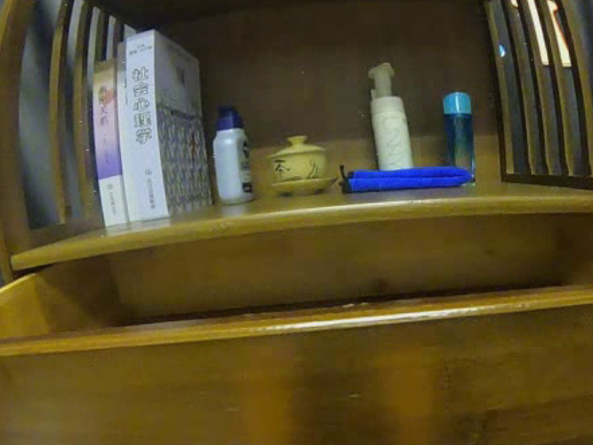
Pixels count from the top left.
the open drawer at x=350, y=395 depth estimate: 12 cm.
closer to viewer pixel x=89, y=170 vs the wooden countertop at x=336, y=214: The wooden countertop at x=336, y=214.
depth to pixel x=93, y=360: 13 cm.
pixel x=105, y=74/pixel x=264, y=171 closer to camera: Pixel x=105, y=74.
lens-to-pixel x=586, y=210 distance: 28 cm.
